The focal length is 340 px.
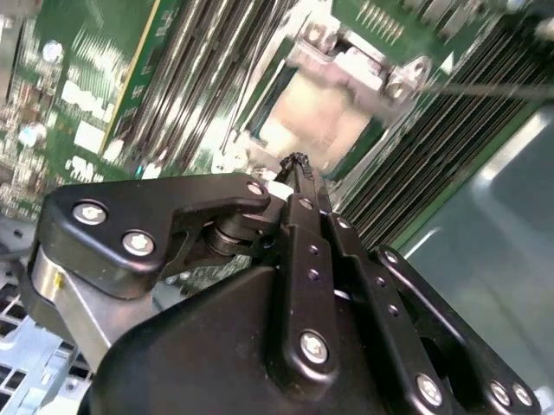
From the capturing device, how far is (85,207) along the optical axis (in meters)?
0.073

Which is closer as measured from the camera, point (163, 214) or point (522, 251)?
point (163, 214)

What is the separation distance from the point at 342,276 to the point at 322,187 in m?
0.058

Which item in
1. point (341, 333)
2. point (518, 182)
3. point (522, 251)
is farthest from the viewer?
point (518, 182)

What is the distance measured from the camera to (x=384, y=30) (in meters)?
0.152

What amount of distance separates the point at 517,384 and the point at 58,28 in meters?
0.214

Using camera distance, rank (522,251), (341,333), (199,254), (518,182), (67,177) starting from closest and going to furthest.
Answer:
(341,333) < (199,254) < (522,251) < (518,182) < (67,177)

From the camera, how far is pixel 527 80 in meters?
0.160

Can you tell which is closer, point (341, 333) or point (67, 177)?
point (341, 333)

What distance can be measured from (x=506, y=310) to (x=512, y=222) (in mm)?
42

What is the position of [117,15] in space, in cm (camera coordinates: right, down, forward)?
(-7.0, -8.4, 15.0)

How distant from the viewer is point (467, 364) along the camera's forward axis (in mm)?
90

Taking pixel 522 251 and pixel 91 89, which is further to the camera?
pixel 91 89

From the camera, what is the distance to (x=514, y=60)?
0.155m

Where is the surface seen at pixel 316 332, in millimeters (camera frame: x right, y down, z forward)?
(8, 25, 68)

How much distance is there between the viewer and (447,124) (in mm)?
171

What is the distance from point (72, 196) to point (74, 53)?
12.0cm

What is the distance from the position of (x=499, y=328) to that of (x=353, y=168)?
9.7 centimetres

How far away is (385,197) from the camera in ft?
0.630

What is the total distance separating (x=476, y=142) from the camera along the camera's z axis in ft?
0.575

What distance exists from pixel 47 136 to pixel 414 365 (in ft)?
0.643

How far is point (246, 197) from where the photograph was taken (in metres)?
0.109

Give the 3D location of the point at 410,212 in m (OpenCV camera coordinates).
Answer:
(0.077, 0.004, 0.196)
